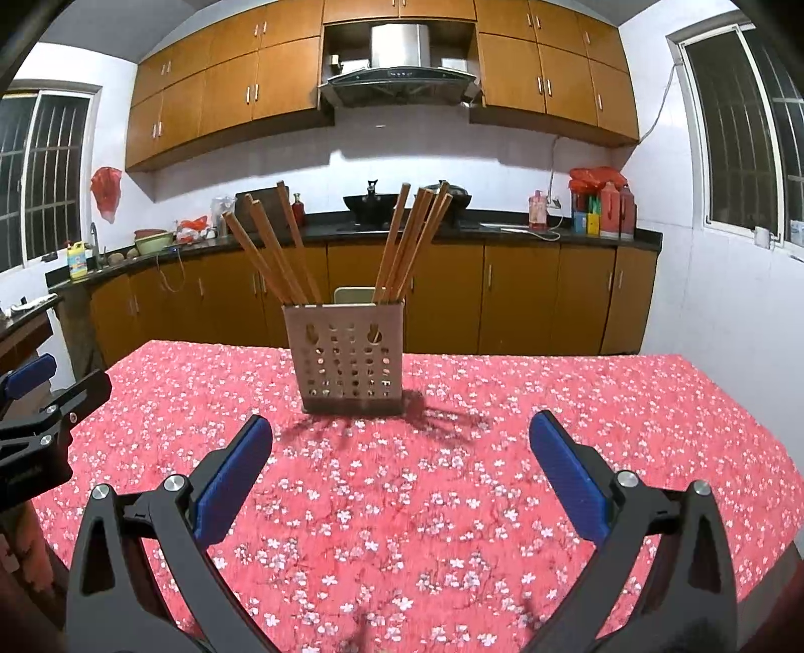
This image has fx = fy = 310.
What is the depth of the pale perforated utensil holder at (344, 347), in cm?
36.2
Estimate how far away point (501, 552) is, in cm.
18.9
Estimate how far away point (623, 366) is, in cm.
45.8
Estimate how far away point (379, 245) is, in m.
1.431
